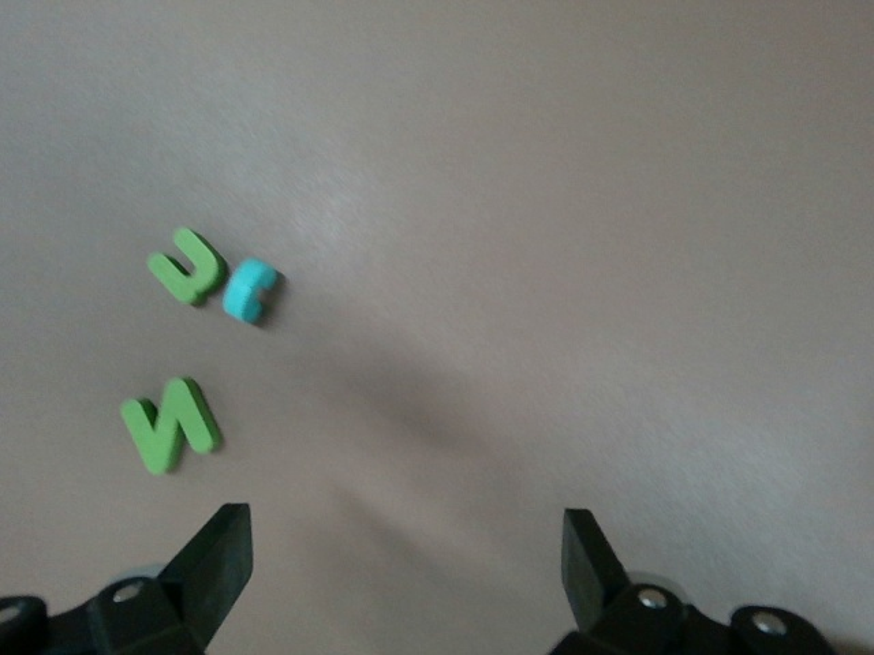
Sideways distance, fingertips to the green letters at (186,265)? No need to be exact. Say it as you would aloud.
four inches to the left
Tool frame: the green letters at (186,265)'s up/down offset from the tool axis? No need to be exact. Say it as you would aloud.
three inches up
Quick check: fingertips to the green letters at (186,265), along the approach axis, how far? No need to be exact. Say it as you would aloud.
two inches
